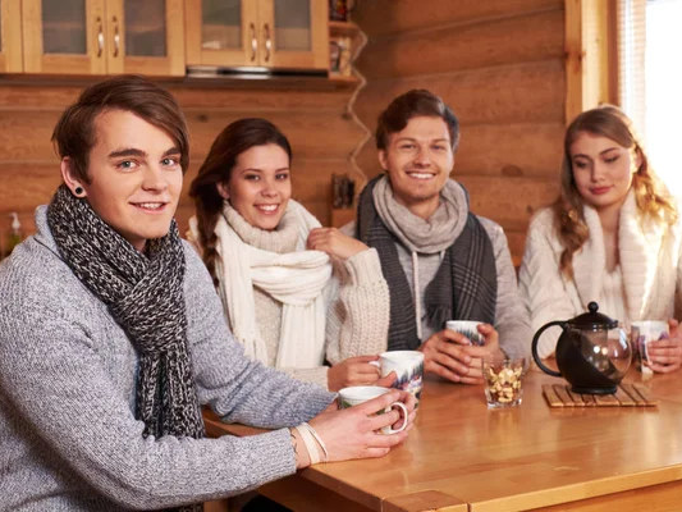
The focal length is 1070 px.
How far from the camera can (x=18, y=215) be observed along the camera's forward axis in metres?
4.47

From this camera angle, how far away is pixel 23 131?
446 centimetres

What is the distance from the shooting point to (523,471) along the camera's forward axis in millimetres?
1648

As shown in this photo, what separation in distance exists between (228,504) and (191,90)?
2.91 metres

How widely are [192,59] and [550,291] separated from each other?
2.11 metres

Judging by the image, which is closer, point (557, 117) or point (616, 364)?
point (616, 364)

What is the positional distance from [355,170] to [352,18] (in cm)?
73

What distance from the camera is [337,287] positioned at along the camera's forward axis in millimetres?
2754

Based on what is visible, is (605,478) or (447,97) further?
(447,97)

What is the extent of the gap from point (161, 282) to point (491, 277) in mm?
1223

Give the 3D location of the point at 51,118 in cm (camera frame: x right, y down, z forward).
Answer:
(-122, -58, 450)

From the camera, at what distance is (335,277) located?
2.76 meters

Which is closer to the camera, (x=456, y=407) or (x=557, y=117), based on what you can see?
(x=456, y=407)

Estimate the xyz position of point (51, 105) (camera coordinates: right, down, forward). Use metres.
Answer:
(-1.21, -0.63, 4.46)

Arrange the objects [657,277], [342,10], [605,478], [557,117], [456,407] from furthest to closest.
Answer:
[342,10] > [557,117] > [657,277] > [456,407] > [605,478]

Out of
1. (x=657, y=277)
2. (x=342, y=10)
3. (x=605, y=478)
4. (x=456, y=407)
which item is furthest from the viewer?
(x=342, y=10)

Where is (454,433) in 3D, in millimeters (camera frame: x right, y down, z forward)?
(203, 316, 1901)

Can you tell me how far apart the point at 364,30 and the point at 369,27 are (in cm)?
4

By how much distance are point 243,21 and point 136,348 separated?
9.43 feet

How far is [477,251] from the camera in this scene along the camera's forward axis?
2.84 m

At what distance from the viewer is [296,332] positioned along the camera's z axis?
2633 millimetres

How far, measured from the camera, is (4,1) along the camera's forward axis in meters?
4.00

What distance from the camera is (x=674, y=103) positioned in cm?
381
